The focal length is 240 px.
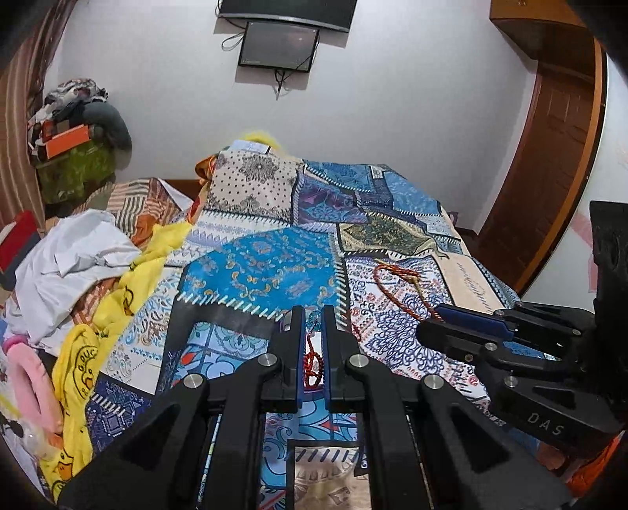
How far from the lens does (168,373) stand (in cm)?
19.9

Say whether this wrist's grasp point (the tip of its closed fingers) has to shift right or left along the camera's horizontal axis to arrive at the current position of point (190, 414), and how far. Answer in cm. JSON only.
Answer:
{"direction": "left", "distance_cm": 3.5}

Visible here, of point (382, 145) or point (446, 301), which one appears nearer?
point (446, 301)

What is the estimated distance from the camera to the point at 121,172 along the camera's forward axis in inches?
47.21

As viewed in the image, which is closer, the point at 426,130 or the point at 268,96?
the point at 268,96

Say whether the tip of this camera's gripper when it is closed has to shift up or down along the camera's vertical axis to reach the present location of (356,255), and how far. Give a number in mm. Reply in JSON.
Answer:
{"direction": "up", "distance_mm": 31}

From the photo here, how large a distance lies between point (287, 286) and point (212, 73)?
1.368 metres

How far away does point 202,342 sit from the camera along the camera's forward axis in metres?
0.222

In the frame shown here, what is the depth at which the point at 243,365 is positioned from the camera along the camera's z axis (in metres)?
0.074

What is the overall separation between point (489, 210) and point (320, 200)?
2.030 meters

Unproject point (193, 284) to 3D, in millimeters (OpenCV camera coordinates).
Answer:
(-153, 40, 275)

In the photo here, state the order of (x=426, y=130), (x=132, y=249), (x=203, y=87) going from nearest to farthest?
(x=132, y=249), (x=203, y=87), (x=426, y=130)

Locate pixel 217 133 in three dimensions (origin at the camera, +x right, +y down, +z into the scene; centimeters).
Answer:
(-58.6, -71.4, 123.8)

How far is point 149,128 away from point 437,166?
6.654ft

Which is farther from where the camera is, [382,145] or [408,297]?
[382,145]

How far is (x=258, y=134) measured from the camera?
50.92 inches

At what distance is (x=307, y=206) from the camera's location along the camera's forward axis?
645 mm

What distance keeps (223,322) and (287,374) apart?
20.1cm

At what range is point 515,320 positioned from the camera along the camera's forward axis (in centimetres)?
10.2

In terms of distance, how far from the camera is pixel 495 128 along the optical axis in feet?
4.575

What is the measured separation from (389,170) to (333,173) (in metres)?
0.252

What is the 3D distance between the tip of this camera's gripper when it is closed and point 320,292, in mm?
198

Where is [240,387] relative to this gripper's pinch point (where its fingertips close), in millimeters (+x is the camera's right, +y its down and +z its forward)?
(-23, 7, -67)

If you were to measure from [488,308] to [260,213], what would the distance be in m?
0.520

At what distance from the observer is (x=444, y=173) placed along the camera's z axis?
64.50 inches

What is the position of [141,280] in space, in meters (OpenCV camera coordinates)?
(-0.285, 0.045, 0.321)

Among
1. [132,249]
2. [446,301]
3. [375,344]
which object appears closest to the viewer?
[375,344]
